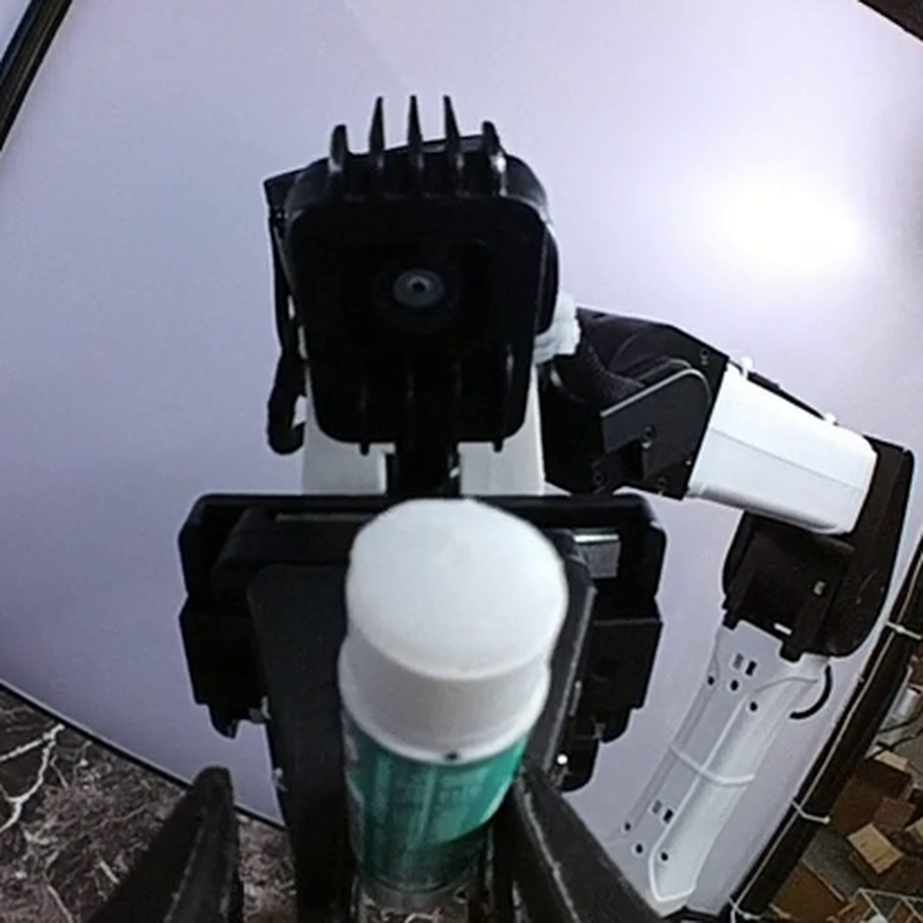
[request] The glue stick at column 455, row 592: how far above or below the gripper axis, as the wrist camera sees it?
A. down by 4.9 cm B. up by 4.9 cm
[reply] B. up by 4.9 cm
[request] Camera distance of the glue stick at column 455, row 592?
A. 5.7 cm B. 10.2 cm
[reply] A. 5.7 cm
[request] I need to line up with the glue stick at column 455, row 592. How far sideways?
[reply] Right by 0.6 cm
